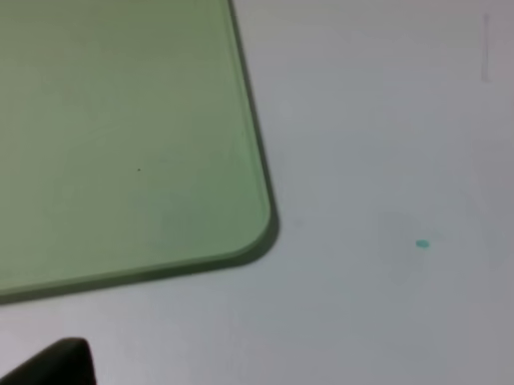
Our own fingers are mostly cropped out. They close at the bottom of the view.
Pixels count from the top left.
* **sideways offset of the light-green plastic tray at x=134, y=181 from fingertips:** 5.3 inches to the left
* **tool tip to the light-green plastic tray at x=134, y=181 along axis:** 11.9 inches
